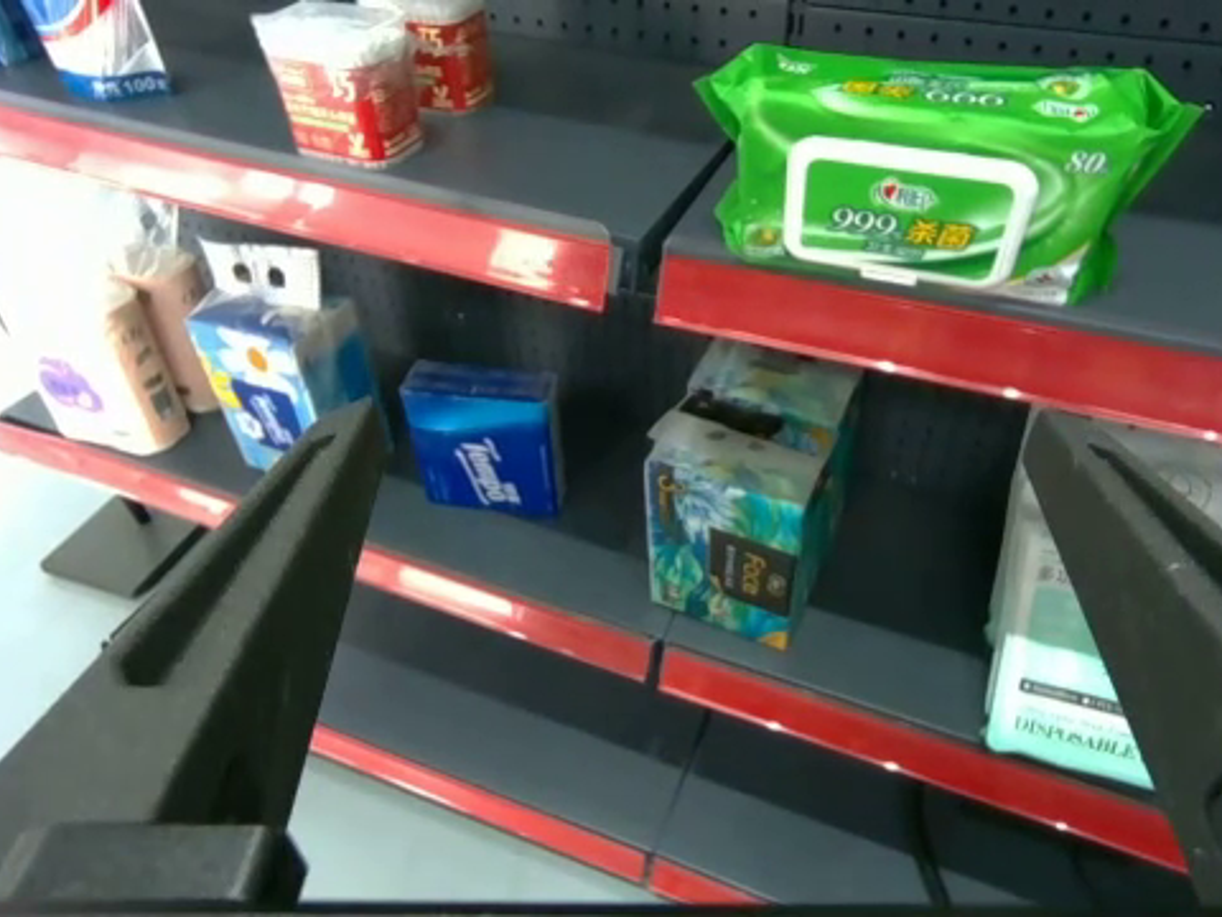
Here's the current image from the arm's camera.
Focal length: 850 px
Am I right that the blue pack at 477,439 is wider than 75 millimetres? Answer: yes
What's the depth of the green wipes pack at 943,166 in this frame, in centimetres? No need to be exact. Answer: approx. 38 centimetres
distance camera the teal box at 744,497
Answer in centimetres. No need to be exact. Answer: approx. 64 centimetres
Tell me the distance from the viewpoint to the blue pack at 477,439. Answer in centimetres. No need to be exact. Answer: approx. 82 centimetres
